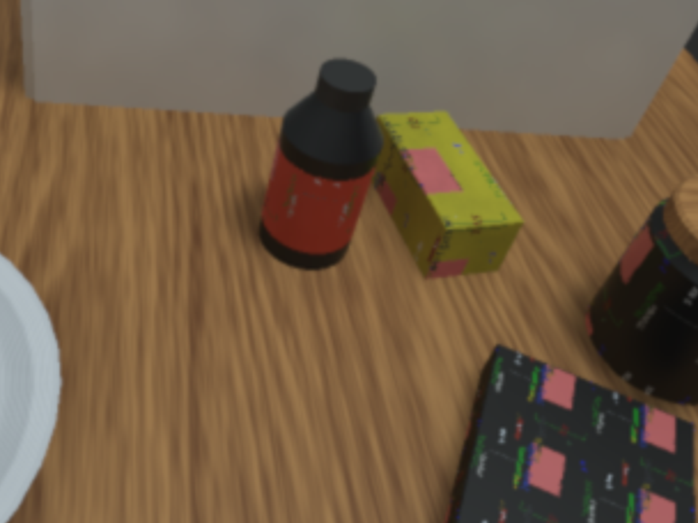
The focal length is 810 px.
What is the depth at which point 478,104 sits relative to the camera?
60.1 centimetres

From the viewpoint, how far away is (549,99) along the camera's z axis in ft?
2.004

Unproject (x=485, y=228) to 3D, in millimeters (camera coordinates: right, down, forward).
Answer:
(77, -20, 478)

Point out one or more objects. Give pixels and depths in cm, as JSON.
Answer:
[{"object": "box", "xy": [441, 196], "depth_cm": 48.4}, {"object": "bottle", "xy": [322, 168], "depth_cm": 42.3}]

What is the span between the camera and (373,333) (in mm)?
458

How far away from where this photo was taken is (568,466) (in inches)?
15.67

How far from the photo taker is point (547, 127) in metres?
0.631

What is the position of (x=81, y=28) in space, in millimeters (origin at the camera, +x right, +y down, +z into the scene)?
(-171, -149, 492)

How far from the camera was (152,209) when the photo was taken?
1.583ft

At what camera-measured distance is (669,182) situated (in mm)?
628

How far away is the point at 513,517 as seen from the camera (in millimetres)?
372
